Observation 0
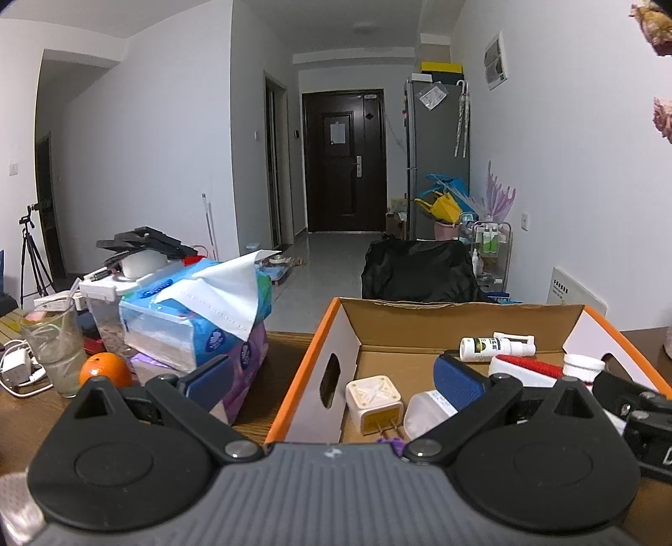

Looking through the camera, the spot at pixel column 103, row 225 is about 2.67 m away.
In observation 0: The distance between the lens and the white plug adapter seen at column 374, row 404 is 0.25 m.
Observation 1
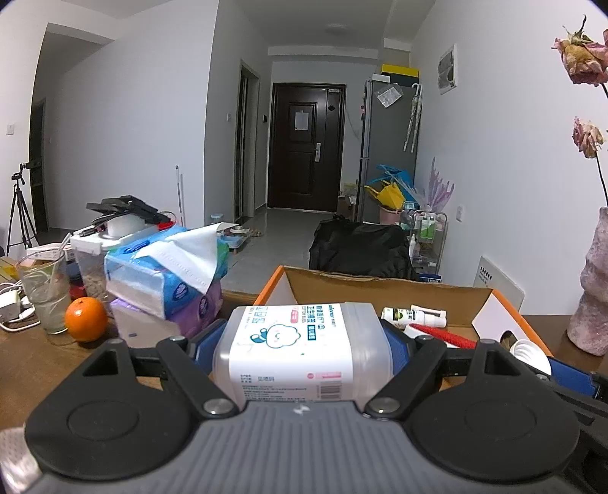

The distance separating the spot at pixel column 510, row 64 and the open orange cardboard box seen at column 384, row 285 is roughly 1.31 m.
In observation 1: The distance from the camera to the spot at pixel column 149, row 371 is 0.08 m.
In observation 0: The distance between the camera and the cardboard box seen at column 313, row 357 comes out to 0.26 m.
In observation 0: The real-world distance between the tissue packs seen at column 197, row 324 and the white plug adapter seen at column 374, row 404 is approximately 0.16 m.
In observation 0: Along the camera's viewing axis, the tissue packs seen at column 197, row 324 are 0.23 m out.
